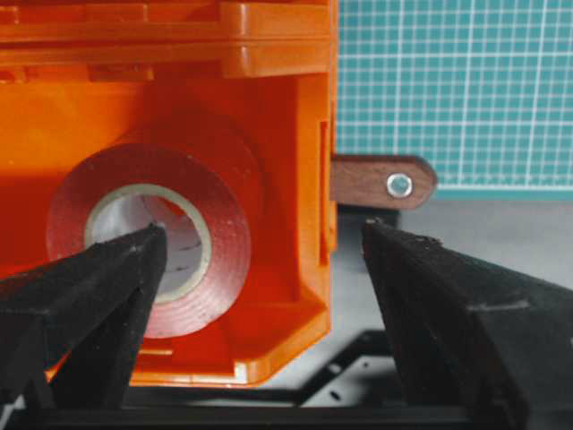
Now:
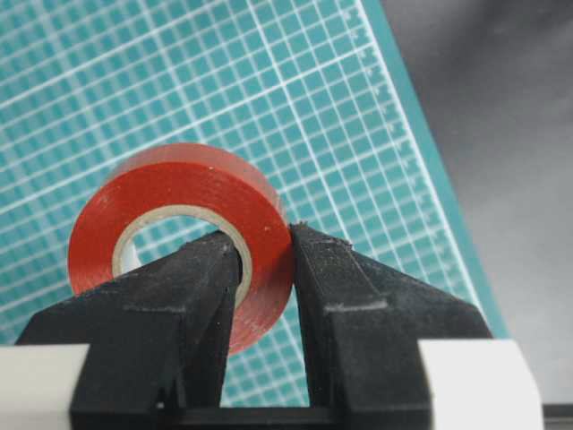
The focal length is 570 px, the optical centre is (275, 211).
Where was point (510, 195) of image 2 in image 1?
out of view
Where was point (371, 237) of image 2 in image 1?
out of view
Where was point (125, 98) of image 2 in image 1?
out of view
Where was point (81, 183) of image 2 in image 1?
out of view
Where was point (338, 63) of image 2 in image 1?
out of view
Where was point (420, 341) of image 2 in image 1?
on the gripper
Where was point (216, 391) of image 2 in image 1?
on the gripper
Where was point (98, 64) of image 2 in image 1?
out of view
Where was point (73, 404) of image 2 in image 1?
on the gripper
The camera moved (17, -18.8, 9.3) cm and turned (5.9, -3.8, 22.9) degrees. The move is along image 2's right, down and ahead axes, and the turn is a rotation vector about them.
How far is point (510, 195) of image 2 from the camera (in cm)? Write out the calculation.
Same point in image 1: out of view, so can't triangulate
Depth by eye ≈ 29.8 cm
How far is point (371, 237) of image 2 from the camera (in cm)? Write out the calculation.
Same point in image 1: out of view, so can't triangulate
Depth by eye ≈ 30.6 cm
